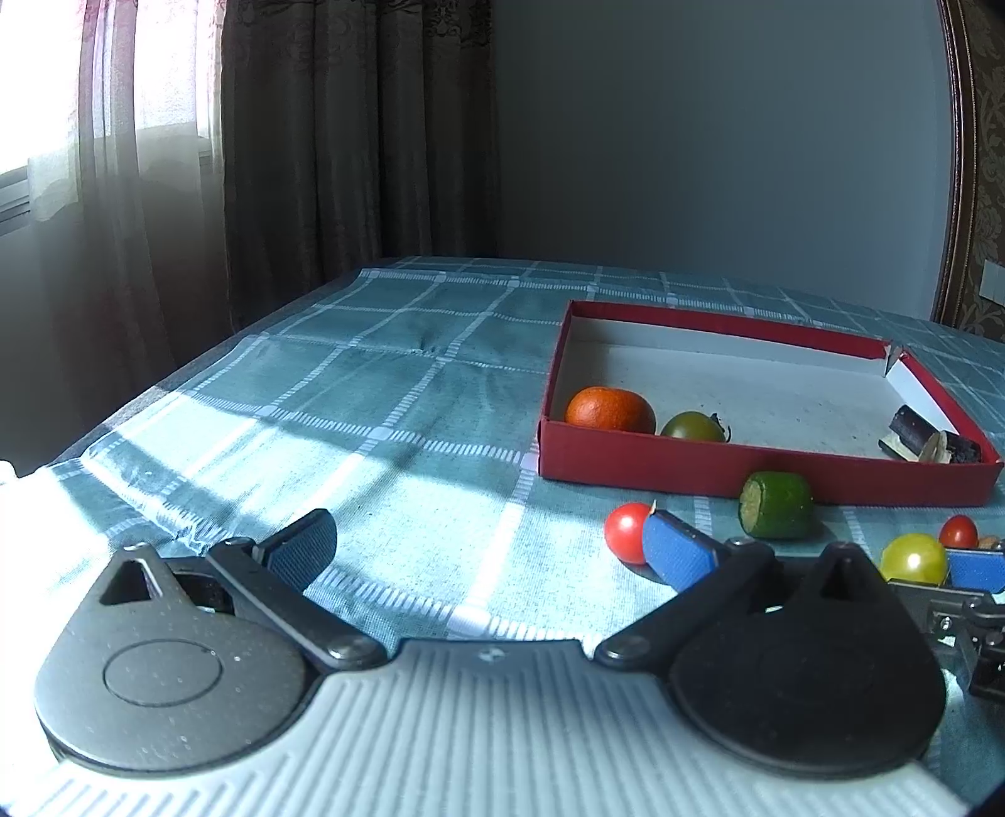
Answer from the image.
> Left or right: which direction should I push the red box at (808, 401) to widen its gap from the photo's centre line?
right
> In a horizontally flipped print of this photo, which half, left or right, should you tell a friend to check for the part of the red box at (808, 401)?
left
